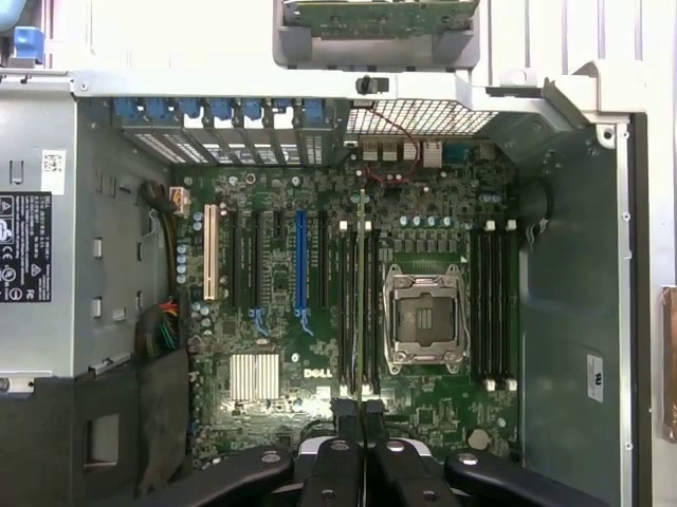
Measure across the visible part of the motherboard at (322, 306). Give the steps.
Actual span ≈ 31.0 cm
Endpoints: (188, 313), (517, 296)
Span in pixels = √((517 − 188)² + (313 − 296)²) = 329 px
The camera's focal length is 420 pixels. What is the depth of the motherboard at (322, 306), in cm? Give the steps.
Depth = focal length × actual span / span in pixels = 420 × 31.0 / 329 = 39.6 cm
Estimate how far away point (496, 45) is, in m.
0.42
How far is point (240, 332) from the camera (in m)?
0.39
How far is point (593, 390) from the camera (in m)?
0.28
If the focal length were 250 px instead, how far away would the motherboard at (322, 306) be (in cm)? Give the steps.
Depth = focal length × actual span / span in pixels = 250 × 31.0 / 329 = 23.6 cm
